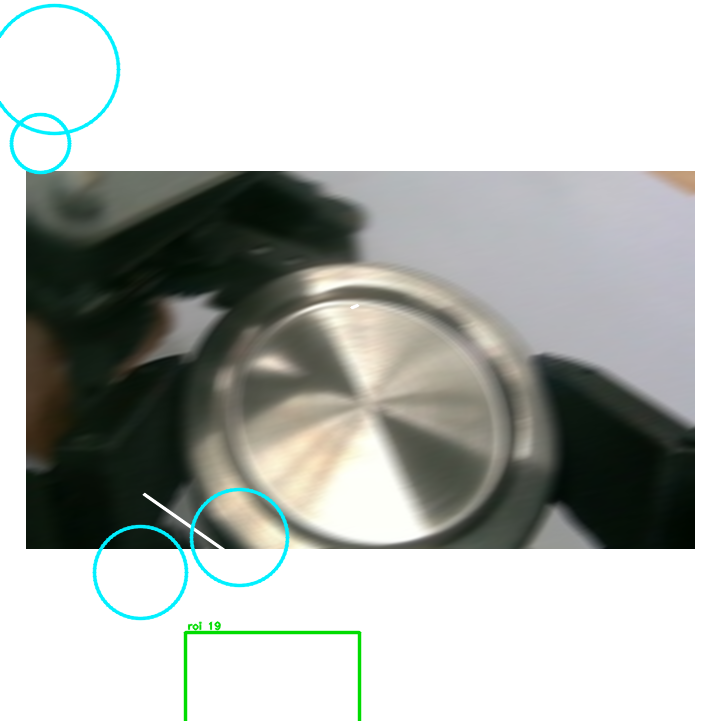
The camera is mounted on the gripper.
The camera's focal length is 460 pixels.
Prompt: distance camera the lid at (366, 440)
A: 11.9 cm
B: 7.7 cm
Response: B: 7.7 cm

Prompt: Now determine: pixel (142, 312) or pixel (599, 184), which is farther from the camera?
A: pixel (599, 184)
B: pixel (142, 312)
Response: A: pixel (599, 184)

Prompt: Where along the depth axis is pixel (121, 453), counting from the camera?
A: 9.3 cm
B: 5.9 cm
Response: B: 5.9 cm

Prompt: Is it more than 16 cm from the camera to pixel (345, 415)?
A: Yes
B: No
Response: B: No

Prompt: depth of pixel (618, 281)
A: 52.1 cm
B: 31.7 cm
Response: B: 31.7 cm

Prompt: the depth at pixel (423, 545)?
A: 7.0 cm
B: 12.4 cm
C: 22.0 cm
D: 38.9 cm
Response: A: 7.0 cm

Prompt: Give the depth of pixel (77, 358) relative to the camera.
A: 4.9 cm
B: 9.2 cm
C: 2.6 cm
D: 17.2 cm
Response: B: 9.2 cm

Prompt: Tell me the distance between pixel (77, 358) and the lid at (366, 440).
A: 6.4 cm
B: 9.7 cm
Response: A: 6.4 cm

